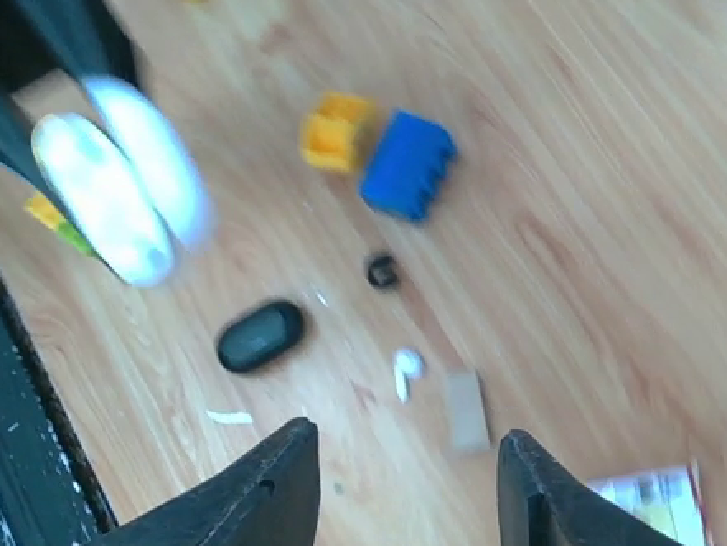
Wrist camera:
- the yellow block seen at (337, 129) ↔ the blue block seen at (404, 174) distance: 5.3 cm
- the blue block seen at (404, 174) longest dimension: 6.8 cm
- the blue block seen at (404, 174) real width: 4.8 cm
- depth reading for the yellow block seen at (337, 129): 46.9 cm
